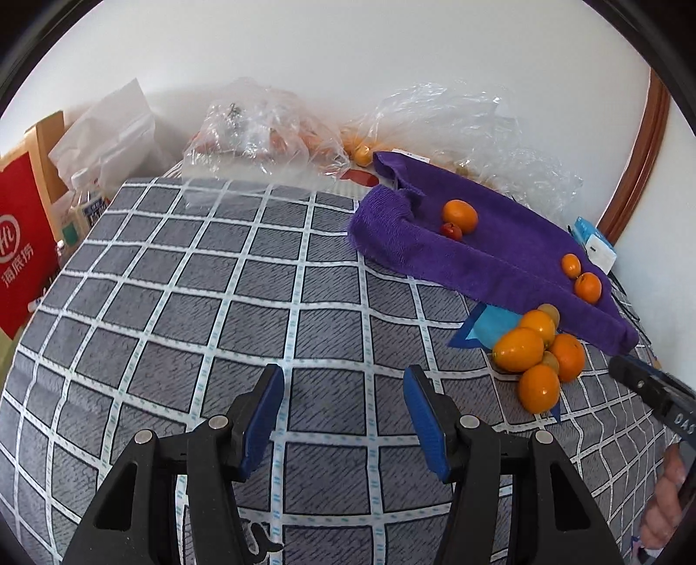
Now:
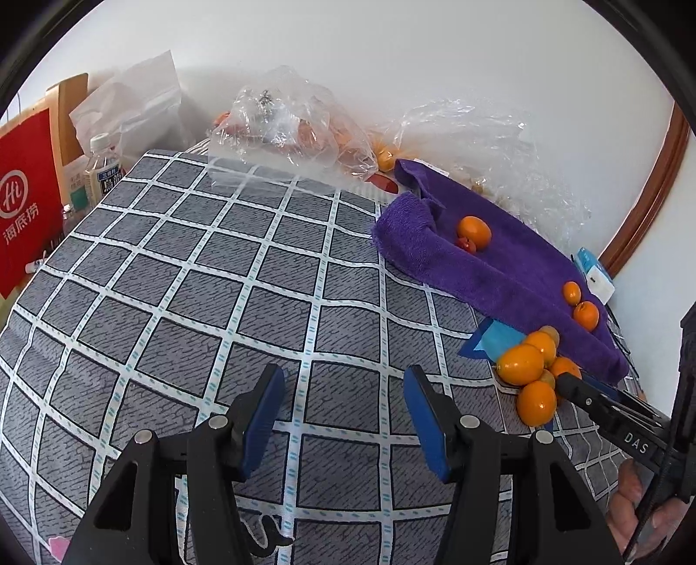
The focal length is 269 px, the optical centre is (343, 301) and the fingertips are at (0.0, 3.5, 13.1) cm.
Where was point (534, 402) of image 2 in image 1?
[536, 388]
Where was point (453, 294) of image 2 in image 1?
[440, 283]
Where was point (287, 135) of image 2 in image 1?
[258, 145]
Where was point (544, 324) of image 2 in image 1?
[542, 302]
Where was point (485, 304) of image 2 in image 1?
[475, 290]
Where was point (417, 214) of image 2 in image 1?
[391, 206]
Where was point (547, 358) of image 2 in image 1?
[546, 338]
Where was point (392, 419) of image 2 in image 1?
[379, 420]
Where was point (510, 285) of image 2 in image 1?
[500, 267]
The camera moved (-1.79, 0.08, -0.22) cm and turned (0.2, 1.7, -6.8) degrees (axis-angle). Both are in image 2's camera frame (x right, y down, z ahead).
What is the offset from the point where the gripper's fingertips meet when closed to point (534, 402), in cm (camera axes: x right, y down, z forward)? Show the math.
Match in image 1: (536, 388)
Lens distortion: too large to triangulate
Depth ≈ 13.4 cm
Right of the camera ≈ 12.5 cm
Down from the camera ≈ 6.7 cm
From the fingertips = (right, down, depth) − fingertips = (12.5, 6.7, 13.4) − (0.0, 3.5, 13.1) = (12.5, 3.2, 0.3) cm
Between the fingers? no
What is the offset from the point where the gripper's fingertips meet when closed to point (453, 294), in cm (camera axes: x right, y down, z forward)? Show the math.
Match in image 1: (440, 283)
Lens distortion: too large to triangulate
Depth ≈ 20.3 cm
Right of the camera ≈ 8.8 cm
Down from the camera ≈ -0.6 cm
From the fingertips = (right, down, depth) − fingertips = (8.8, -0.6, 20.3) − (0.0, 3.5, 13.1) = (8.8, -4.1, 7.2) cm
Between the fingers? no
